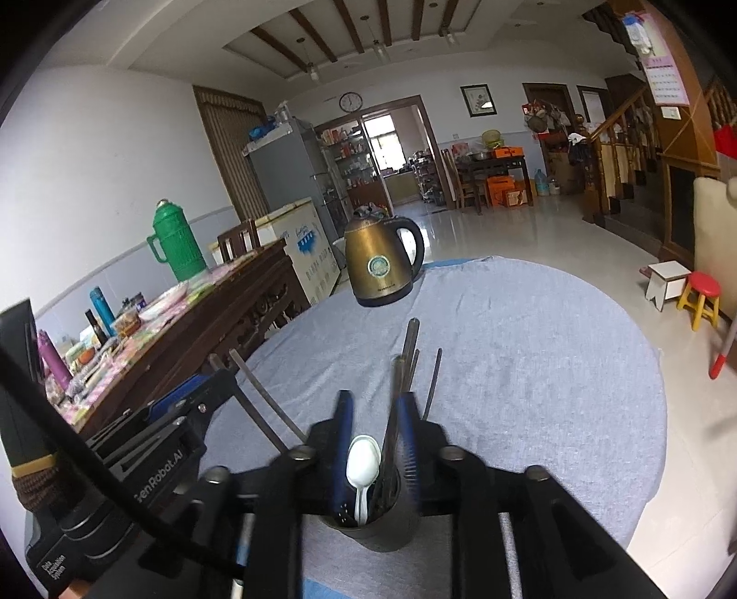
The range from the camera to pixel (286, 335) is 73.7 cm.
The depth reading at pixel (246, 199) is 246.5 cm.
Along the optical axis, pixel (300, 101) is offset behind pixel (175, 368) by 300.4 cm.
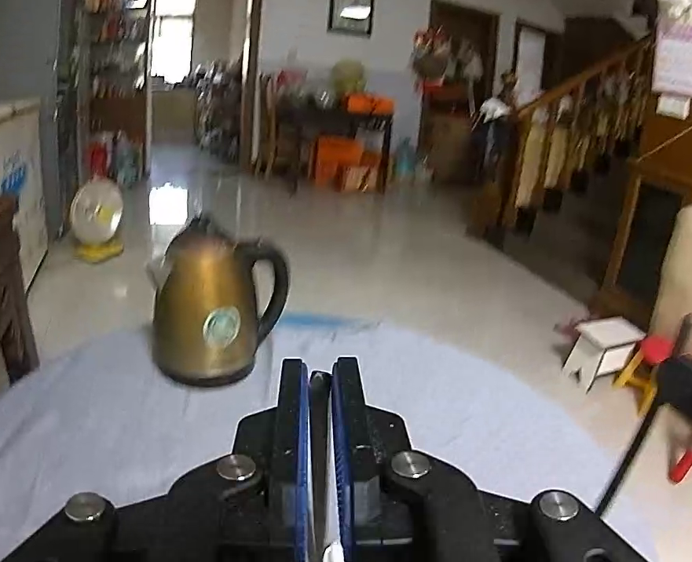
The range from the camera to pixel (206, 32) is 425.1 cm.
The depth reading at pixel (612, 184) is 311.1 cm.
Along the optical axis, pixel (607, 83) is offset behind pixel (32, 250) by 116.6 cm.
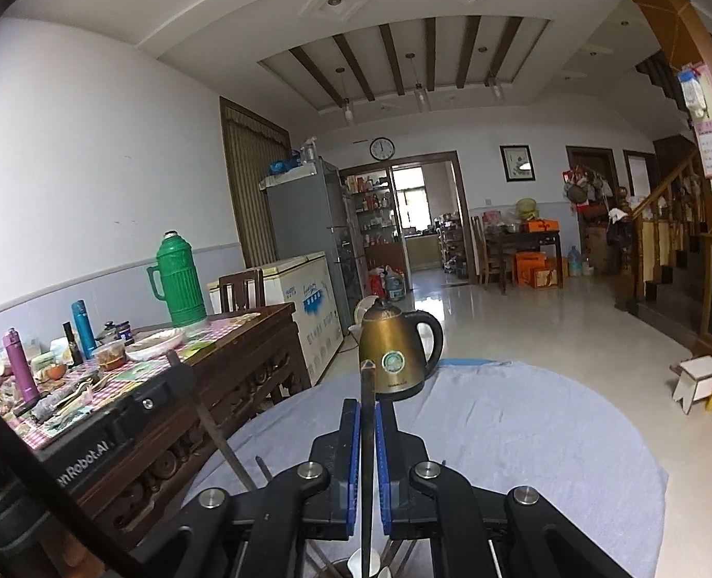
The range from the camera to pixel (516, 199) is 421.6 cm.
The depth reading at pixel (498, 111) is 395.5 cm.
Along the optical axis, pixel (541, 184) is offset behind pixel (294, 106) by 66.2 cm.
